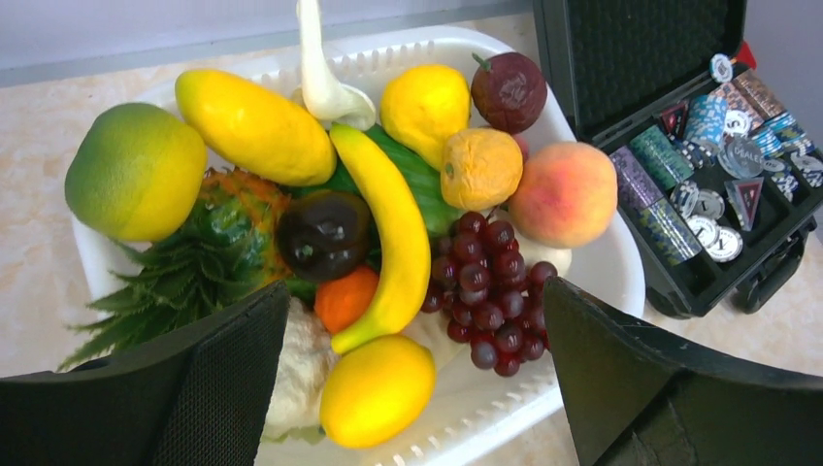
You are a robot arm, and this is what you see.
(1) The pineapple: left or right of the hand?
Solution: left
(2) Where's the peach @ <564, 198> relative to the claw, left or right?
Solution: right
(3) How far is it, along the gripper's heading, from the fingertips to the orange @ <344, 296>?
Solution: roughly 77 mm
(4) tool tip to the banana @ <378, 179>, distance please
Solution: roughly 146 mm
